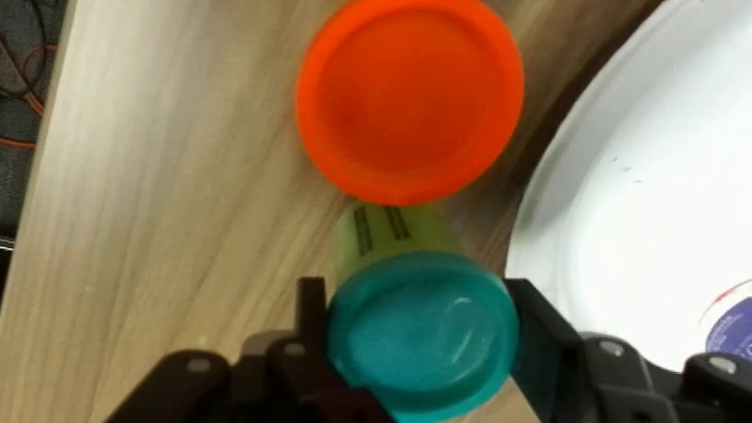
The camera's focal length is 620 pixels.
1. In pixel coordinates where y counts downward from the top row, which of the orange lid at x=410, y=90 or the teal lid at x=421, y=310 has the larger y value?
the teal lid
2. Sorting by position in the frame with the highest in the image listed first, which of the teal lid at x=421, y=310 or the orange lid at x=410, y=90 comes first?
the orange lid
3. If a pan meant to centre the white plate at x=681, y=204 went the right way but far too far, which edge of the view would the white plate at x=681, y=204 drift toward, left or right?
left
